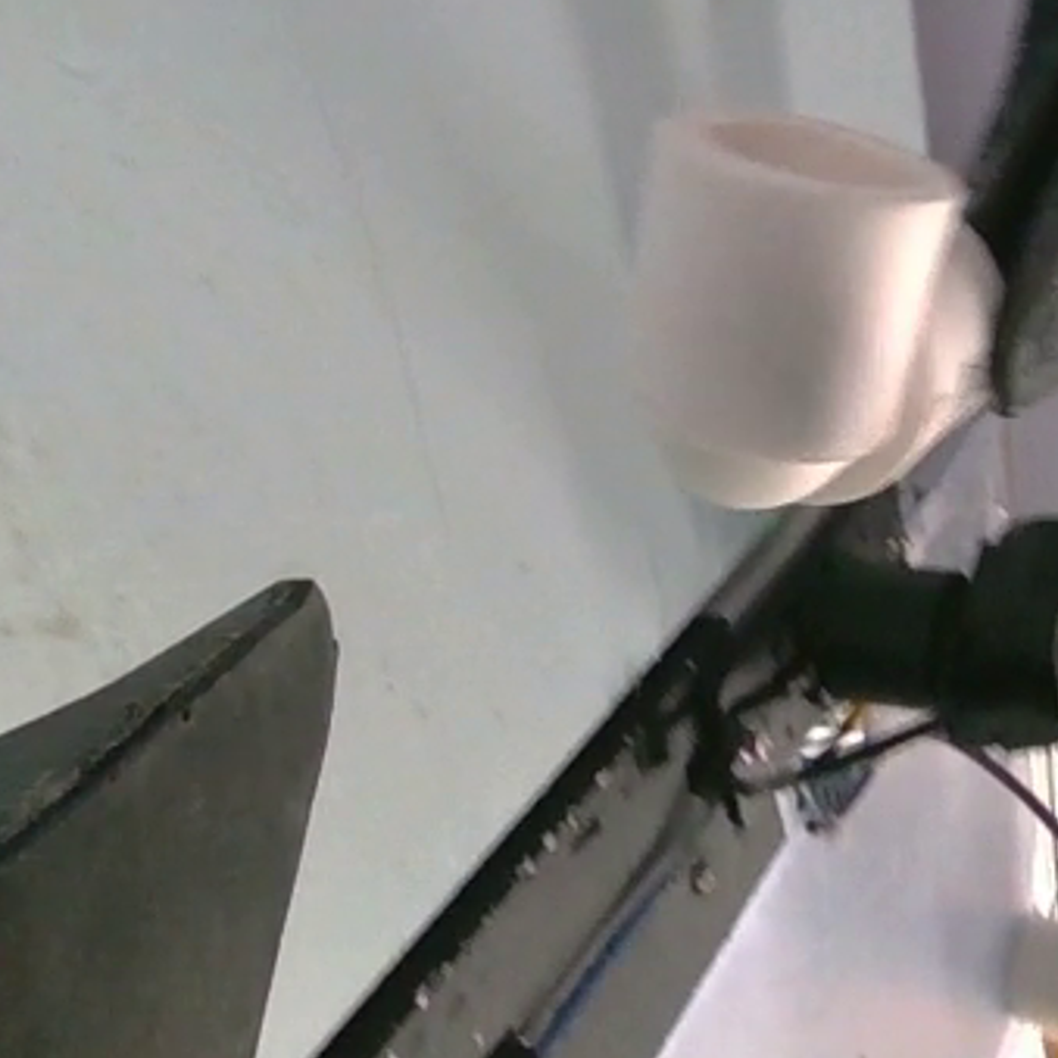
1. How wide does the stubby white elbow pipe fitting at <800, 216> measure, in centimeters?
roughly 3.3cm
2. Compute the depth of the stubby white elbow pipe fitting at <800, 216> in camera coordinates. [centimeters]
roughly 14.0cm
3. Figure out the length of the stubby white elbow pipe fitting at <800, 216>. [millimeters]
roughly 47mm
